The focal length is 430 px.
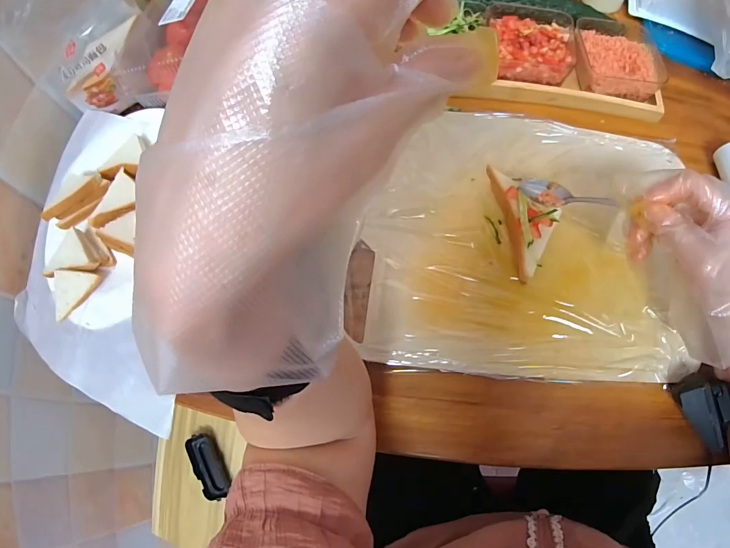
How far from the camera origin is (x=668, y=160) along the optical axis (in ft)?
1.116

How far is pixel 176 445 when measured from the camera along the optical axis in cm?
63.9

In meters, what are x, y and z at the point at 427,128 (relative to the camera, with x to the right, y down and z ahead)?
(0.056, -0.138, 0.387)

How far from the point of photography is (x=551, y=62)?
1.124ft

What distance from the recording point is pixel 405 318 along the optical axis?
13.66 inches

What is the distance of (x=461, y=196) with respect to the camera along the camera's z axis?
36.5 cm

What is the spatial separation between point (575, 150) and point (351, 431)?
31.2 centimetres

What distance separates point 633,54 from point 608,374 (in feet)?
1.081

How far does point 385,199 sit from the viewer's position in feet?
1.228

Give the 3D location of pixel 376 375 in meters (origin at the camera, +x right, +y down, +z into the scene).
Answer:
(0.008, 0.082, 0.346)

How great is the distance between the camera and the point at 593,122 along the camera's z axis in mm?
367

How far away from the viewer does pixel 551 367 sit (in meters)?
0.316

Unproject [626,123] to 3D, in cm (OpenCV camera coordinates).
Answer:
(26.1, -15.9, 36.0)

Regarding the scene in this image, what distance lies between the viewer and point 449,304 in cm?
34.5

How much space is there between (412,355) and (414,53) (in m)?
0.259
